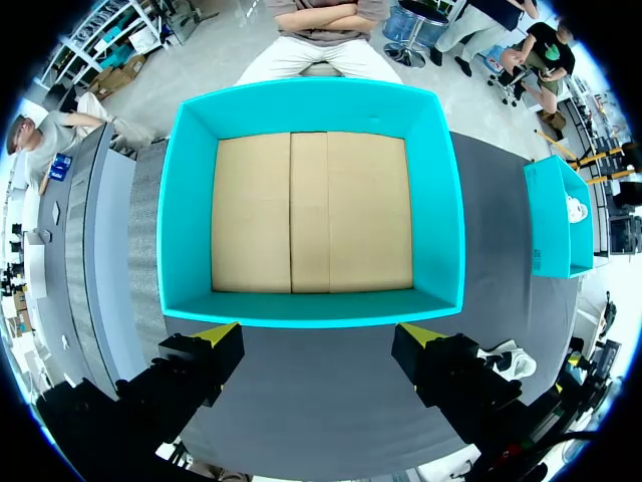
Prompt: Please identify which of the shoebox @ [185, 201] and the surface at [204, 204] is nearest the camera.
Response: That would be the shoebox @ [185, 201].

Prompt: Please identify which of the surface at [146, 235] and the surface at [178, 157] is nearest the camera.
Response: That would be the surface at [178, 157].

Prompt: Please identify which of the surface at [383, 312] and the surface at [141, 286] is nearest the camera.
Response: That would be the surface at [383, 312].

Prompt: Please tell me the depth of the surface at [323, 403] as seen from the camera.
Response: Roughly 344 millimeters from the viewpoint.

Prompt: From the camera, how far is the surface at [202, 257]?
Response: It's 310 millimeters away.

